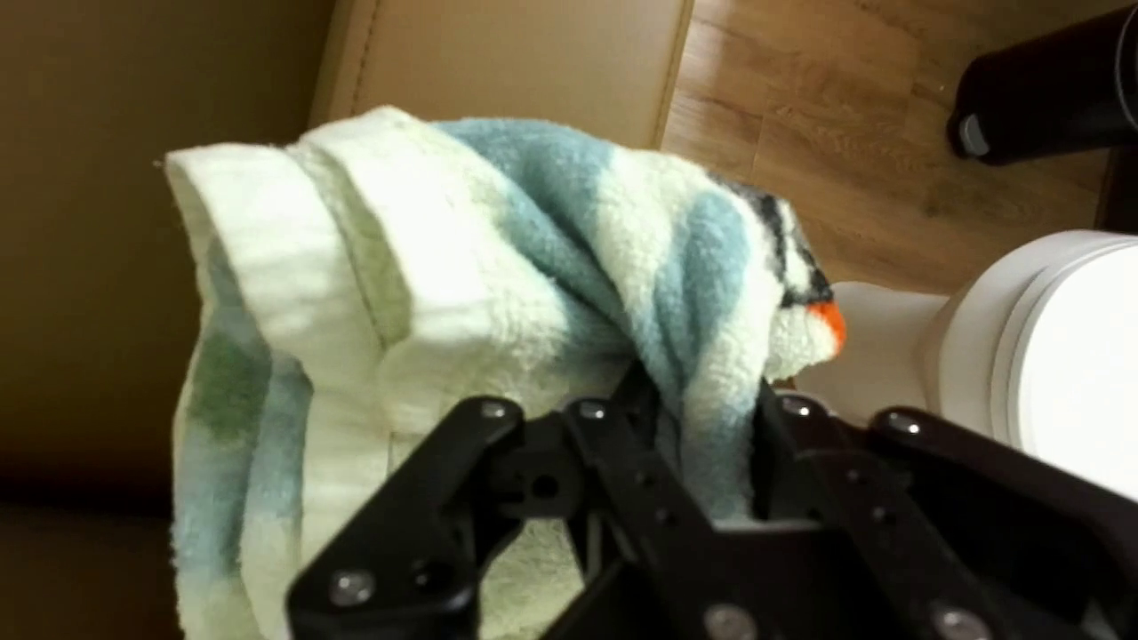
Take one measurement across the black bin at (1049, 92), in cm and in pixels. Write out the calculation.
Physical size ≈ 18.9 cm
Opposite edges: (1037, 38), (1055, 154)
Size in pixels = √((1055 − 1037)² + (154 − 38)²) = 117 px
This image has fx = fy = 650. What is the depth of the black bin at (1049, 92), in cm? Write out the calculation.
Distance from the camera = focal length × physical size ÷ size in pixels = 650 × 18.9 ÷ 117 = 105.0 cm
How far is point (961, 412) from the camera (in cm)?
68.9
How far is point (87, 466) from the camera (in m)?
0.39
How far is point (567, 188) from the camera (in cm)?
14.9
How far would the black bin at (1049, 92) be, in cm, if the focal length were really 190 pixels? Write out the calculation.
Distance from the camera = focal length × physical size ÷ size in pixels = 190 × 18.9 ÷ 117 = 30.7 cm
